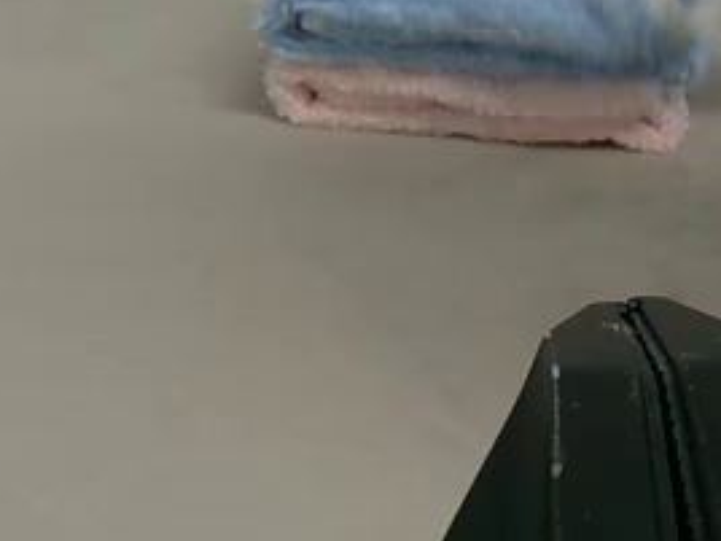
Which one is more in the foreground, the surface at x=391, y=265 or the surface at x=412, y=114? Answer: The surface at x=391, y=265.
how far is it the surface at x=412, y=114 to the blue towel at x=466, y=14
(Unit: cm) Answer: About 4.7 cm.
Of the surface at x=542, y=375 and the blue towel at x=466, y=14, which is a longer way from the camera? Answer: The blue towel at x=466, y=14.
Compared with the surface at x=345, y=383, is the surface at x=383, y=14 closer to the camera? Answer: No.
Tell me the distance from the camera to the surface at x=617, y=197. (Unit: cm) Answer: About 32.9 cm.
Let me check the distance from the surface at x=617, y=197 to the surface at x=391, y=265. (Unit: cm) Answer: About 8.5 cm.
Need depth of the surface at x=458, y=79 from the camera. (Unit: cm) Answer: About 35.5 cm.
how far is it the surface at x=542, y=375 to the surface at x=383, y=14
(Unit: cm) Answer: About 27.7 cm.
